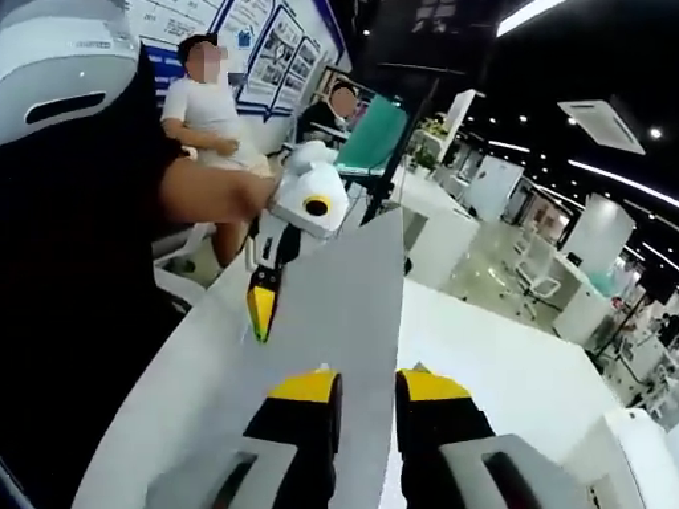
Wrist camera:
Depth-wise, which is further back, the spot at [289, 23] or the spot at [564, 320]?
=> The spot at [564, 320]
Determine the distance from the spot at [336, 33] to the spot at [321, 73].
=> 0.81 metres
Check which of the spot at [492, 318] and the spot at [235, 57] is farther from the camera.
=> The spot at [235, 57]
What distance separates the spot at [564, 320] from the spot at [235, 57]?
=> 4.52 metres
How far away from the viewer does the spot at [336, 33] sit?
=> 3.53 metres
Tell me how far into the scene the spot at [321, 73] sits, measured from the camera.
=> 4.18 metres
